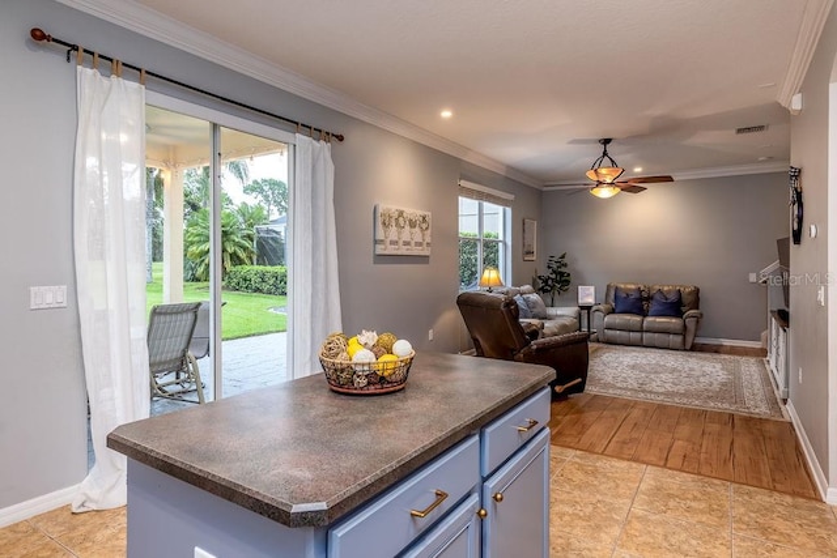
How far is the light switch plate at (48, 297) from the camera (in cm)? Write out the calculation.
Opposite edges: (29, 298), (67, 296)
Real size: about 19.3 cm
Apparent size = sqrt((67 - 29)^2 + (298 - 296)^2) = 38 px
Focal length: about 490 px
Depth = focal length * real size / apparent size = 490 * 19.3 / 38 = 248.9 cm
